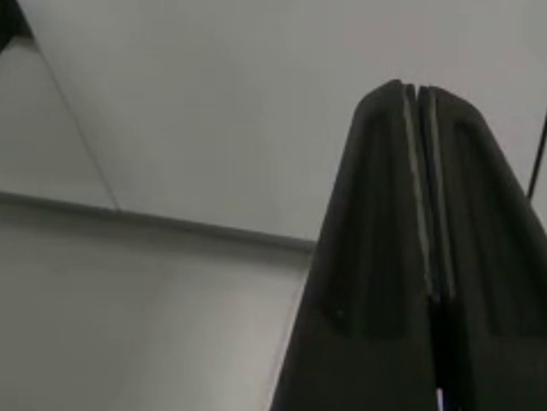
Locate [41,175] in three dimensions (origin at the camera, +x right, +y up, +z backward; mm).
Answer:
(-218, 31, -735)

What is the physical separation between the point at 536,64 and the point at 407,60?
84mm

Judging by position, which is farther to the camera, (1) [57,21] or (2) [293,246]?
(2) [293,246]

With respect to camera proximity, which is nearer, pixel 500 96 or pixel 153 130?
pixel 500 96

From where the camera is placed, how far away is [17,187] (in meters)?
0.768

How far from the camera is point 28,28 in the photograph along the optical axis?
22.05 inches

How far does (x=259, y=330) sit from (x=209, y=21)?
0.332 metres

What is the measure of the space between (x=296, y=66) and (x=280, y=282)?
0.288m

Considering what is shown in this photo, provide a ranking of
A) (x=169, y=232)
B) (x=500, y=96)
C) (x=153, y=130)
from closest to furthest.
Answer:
1. (x=500, y=96)
2. (x=153, y=130)
3. (x=169, y=232)

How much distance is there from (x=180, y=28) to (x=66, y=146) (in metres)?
0.217

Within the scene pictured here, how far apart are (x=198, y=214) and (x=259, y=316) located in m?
0.114

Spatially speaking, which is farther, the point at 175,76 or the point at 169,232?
the point at 169,232

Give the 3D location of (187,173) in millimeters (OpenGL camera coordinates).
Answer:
(-74, 30, -668)

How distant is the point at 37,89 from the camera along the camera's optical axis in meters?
0.619

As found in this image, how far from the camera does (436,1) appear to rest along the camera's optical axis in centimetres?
43.2

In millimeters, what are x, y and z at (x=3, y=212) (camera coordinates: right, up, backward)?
(-287, -4, -839)

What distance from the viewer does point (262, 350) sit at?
715mm

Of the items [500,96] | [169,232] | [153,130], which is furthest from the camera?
[169,232]

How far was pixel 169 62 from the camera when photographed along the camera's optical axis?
1.797ft

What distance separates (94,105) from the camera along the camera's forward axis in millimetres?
617

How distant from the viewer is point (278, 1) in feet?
1.539

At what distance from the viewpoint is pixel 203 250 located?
2.559 ft

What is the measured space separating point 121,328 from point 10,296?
0.405ft
